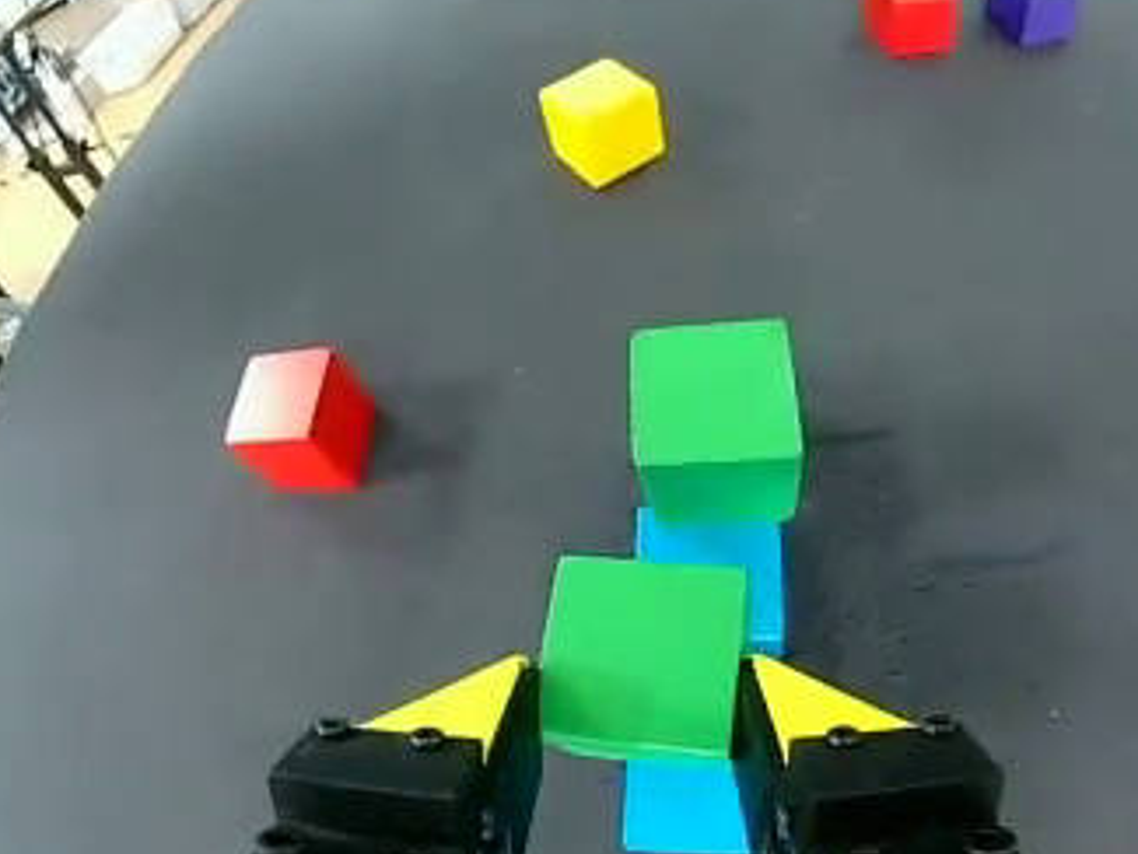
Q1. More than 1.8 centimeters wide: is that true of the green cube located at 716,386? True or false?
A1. true

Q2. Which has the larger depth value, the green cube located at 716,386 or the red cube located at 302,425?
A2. the red cube

